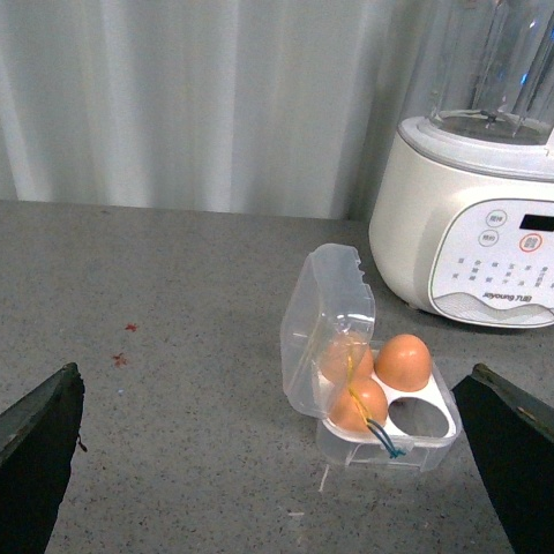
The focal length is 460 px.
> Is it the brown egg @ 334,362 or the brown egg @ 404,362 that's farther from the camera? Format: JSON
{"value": "brown egg @ 404,362"}
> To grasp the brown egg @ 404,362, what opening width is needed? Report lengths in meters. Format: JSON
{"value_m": 0.042}
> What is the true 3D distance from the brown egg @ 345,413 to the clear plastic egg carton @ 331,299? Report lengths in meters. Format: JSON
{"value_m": 0.089}
